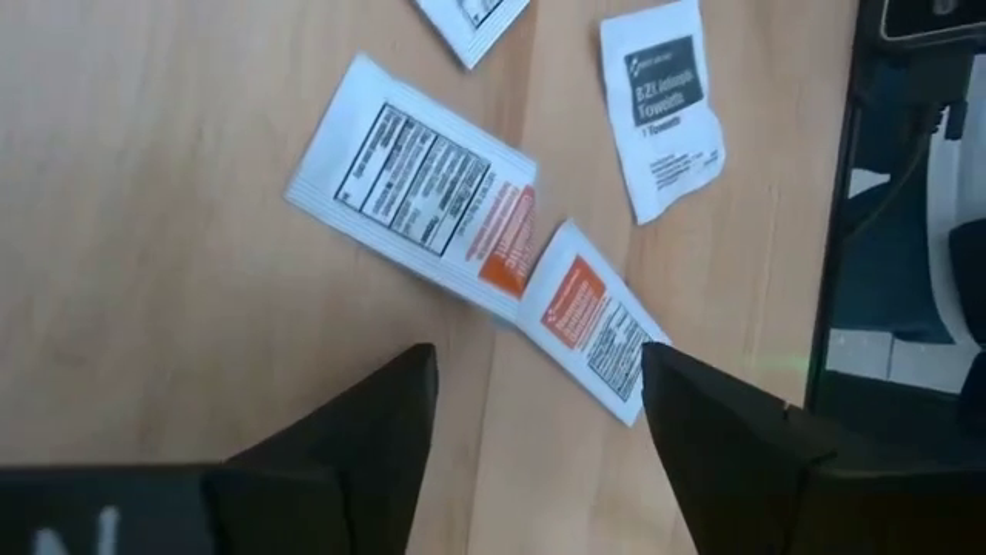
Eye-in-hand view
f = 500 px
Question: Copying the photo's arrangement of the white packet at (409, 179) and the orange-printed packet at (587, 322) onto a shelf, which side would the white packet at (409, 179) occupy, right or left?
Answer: Left.

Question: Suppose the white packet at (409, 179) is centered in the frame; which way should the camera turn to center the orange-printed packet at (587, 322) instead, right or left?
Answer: Right.

